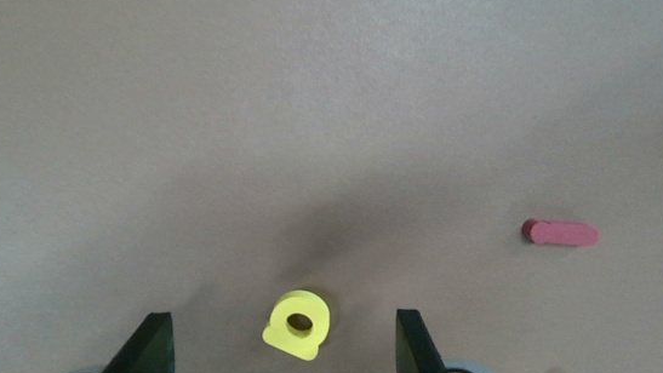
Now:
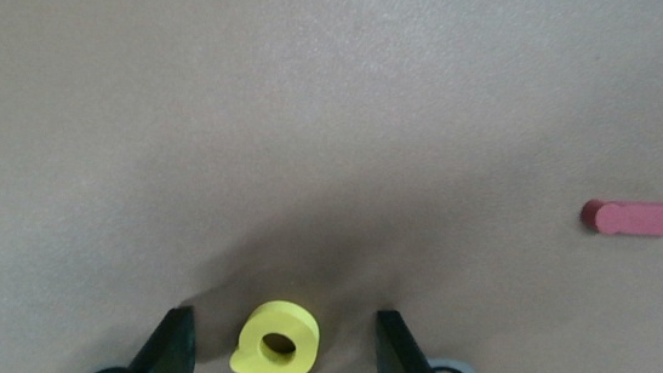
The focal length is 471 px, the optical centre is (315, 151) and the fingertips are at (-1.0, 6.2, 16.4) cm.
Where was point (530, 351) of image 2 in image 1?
[485, 330]
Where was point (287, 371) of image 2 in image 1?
[306, 342]
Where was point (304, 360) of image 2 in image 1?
[319, 334]
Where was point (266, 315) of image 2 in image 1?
[291, 300]
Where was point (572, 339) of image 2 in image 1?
[516, 322]
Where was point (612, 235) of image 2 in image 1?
[543, 245]
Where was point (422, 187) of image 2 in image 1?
[408, 207]
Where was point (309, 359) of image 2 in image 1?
[322, 333]
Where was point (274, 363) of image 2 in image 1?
[296, 336]
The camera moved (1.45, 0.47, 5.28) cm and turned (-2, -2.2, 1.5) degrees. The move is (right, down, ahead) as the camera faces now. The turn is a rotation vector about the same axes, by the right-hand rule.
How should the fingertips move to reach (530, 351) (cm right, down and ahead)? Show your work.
Match in image 1: (485, 330)
Lens distortion: small
With the camera's turn undone = (485, 330) rotated by (2, 2.2, -1.5) degrees = (508, 309)
Shift in y = 309 - 351 = -42 px
Pixels from centre = 309 - 151 = 158 px
Depth = (focal length * move down - pixels from centre * move ahead) / shift = (471 * 0.47 - 158 * 5.28) / (-42) = (221.37 - 834.24) / (-42) = -612.87 / (-42) = 14.6 cm
Right of the camera = (x - centre x) * depth / focal length = (530 - 315) * 14.6 / 471 = 6.7 cm
Down from the camera = (y - centre y) * depth / focal length = (351 - 151) * 14.6 / 471 = 6.2 cm
Offset = (right, down, depth) - fingertips = (6.7, 6.2, 14.6) - (-1.0, 6.2, 16.4) = (7.7, 0.0, -1.8) cm
If I closed now, would that point be between the fingertips? no
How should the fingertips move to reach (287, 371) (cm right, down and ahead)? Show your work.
Match in image 1: (306, 342)
Lens distortion: small
With the camera's turn undone = (306, 342) rotated by (2, 2.2, -1.5) degrees = (329, 323)
Shift in y = 323 - 371 = -48 px
Pixels from centre = 323 - 151 = 172 px
Depth = (focal length * move down - pixels from centre * move ahead) / shift = (471 * 0.47 - 172 * 5.28) / (-48) = (221.37 - 908.16) / (-48) = -686.79 / (-48) = 14.3 cm
Right of the camera = (x - centre x) * depth / focal length = (287 - 315) * 14.3 / 471 = -0.9 cm
Down from the camera = (y - centre y) * depth / focal length = (371 - 151) * 14.3 / 471 = 6.7 cm
Offset = (right, down, depth) - fingertips = (-0.9, 6.7, 14.3) - (-1.0, 6.2, 16.4) = (0.1, 0.5, -2.1) cm
If I closed now, would that point be between the fingertips? yes
